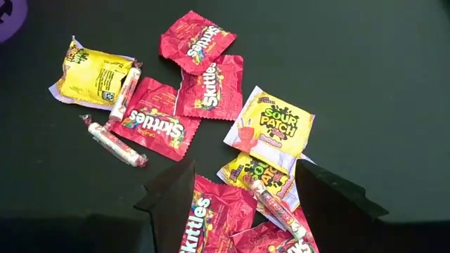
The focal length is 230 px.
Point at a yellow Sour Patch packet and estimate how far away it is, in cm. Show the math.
Location: (271, 128)
Edge pixels: (239, 114), (305, 147)
Apparent size = sqrt((305 - 239)^2 + (147 - 114)^2) = 74 px
Real size: about 7.5 cm
Depth = focal length * real size / apparent size = 230 * 7.5 / 74 = 23.3 cm
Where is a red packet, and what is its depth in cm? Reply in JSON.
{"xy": [195, 41], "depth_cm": 26.8}
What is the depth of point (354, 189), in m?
0.07
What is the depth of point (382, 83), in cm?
27.1
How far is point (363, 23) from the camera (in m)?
0.30
